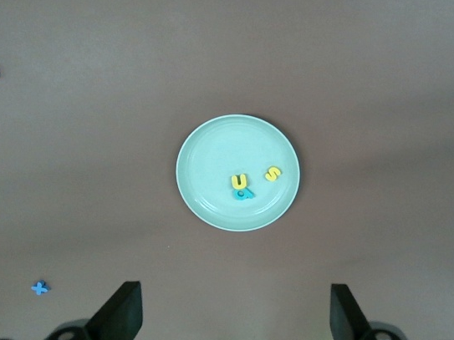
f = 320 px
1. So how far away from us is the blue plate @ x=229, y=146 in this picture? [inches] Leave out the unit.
20.6
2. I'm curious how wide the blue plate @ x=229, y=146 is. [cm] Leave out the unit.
19.7
